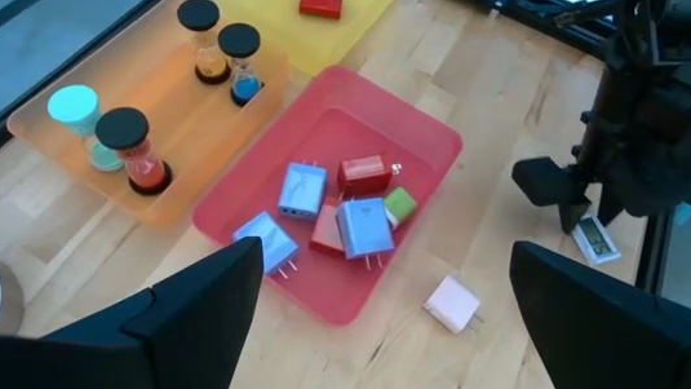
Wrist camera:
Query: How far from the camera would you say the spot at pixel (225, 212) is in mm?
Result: 467 millimetres
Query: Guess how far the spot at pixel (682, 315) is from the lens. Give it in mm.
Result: 66 millimetres
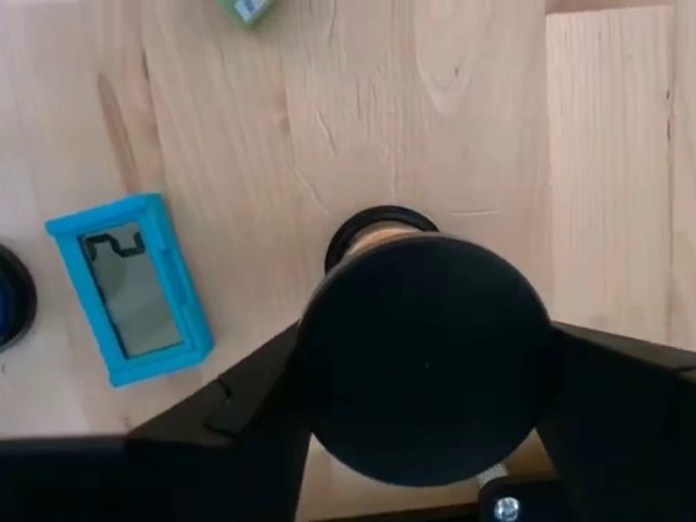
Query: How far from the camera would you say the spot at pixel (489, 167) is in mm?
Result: 168 millimetres
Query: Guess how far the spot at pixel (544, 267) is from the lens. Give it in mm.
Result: 173 millimetres
